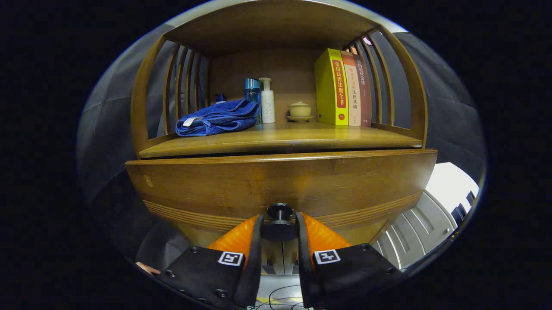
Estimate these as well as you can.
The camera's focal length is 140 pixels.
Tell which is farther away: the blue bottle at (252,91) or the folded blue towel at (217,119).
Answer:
the blue bottle
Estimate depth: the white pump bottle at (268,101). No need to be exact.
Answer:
18 in
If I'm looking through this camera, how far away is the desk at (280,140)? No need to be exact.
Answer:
7 in
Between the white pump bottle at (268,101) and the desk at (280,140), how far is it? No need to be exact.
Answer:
13 in
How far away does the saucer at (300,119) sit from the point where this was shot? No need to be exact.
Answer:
17 in
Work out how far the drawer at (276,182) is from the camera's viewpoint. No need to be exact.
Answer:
6 in
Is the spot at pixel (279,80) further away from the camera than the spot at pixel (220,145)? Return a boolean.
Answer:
true
